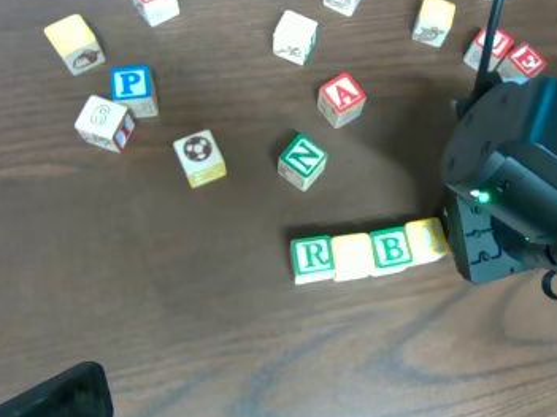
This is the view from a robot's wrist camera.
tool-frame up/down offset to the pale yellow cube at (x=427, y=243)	13.1 cm down
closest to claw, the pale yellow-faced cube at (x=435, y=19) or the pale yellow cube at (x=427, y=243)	the pale yellow cube
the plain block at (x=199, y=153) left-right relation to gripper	left
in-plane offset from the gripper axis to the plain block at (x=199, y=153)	12.2 cm left, then 6.3 cm down
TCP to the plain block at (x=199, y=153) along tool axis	30.8 cm
